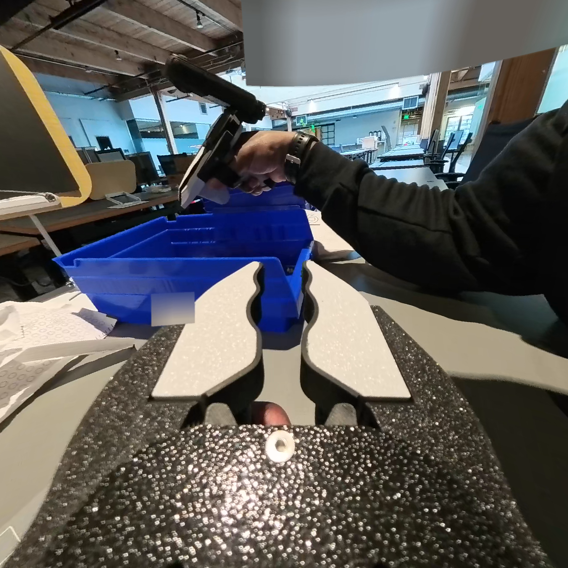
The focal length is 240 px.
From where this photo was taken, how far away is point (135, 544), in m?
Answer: 0.038 m
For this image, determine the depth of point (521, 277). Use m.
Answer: 0.278 m
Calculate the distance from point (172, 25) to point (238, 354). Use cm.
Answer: 696.7 cm
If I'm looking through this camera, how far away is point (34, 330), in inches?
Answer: 10.7 in
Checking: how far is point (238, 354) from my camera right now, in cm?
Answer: 7.3 cm
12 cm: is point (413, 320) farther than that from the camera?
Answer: Yes
